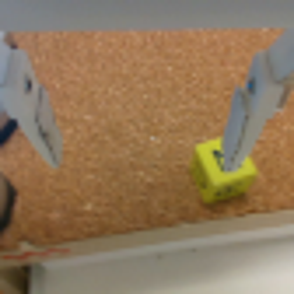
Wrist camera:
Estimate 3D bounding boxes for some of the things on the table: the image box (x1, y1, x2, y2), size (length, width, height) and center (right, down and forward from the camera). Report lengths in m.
yellow cube: [192, 140, 256, 203], [0.036, 0.036, 0.033], [0.055, 0.018, 0.277] m

